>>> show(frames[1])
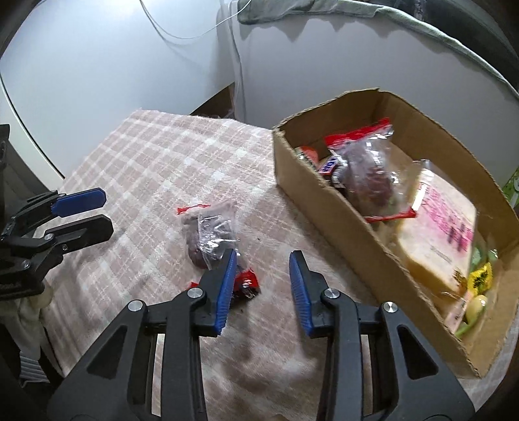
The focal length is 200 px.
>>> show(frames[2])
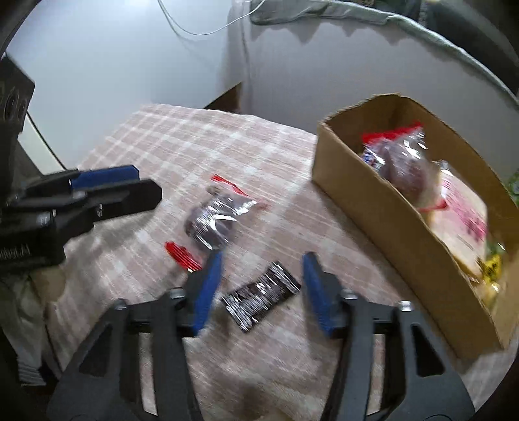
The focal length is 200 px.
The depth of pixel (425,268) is 9.2 cm.
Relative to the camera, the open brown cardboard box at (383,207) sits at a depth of 11.1 cm.
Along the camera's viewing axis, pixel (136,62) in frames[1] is 29.4 cm out.
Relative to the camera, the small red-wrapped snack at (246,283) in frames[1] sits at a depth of 12.9 cm.
